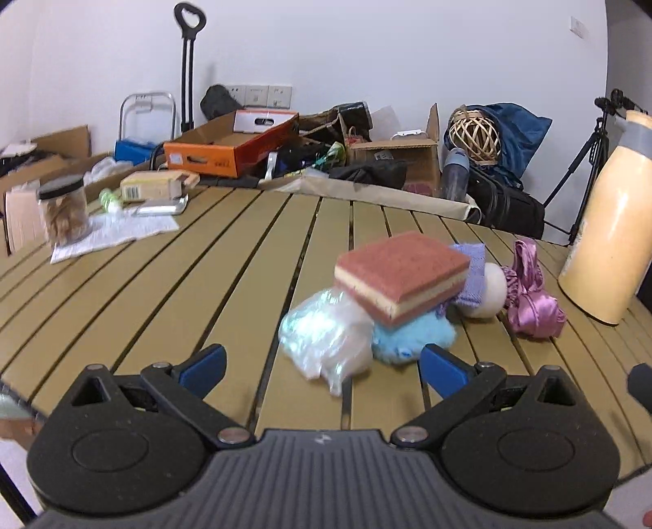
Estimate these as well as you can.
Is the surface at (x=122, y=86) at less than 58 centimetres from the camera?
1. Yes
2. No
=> 2
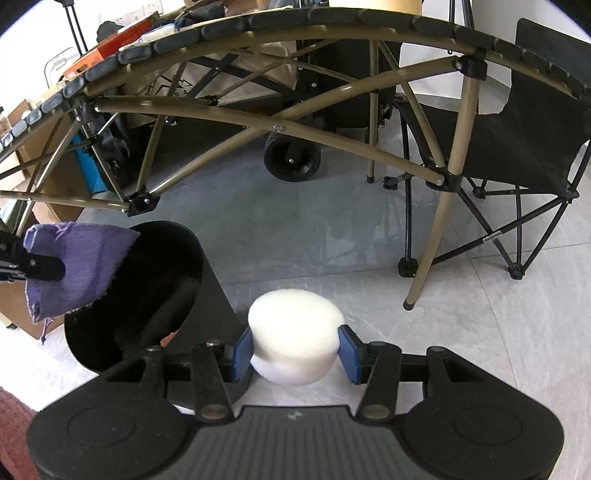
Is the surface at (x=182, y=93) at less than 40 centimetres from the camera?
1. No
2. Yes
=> 1
